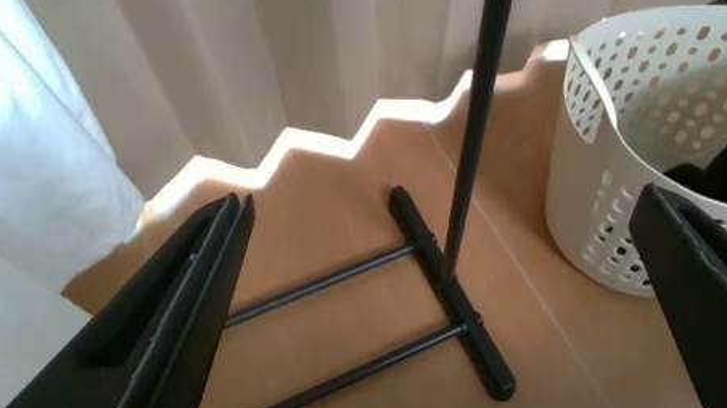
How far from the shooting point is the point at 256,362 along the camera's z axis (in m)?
0.829

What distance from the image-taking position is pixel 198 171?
103.0 cm

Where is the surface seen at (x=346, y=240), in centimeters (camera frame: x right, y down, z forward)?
(-2.9, 6.5, 94.6)

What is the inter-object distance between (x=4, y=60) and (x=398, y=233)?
64.8 cm

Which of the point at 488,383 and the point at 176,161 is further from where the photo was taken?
the point at 176,161

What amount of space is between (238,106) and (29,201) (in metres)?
0.461

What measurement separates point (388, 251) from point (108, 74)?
498 mm

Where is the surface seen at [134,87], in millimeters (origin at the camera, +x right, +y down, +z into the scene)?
(-339, -172, 817)

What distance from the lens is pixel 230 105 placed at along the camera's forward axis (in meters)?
0.879

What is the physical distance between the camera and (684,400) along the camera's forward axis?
747mm

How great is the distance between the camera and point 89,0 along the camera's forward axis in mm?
694

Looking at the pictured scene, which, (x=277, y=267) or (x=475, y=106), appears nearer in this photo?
(x=475, y=106)

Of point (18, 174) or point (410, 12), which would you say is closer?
point (18, 174)

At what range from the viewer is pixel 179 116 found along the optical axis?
908mm

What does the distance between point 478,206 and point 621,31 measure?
0.371 meters

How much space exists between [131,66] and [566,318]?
0.770 m

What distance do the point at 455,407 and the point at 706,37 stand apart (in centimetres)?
70.2

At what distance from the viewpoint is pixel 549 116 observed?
1092mm

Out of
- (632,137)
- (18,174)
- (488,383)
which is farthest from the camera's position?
(632,137)

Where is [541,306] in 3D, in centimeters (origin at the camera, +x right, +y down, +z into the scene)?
(29.4, 16.9, 84.9)

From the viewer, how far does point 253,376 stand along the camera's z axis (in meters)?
0.818

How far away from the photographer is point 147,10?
72.4 centimetres

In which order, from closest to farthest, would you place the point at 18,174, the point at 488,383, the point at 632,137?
the point at 18,174 < the point at 488,383 < the point at 632,137
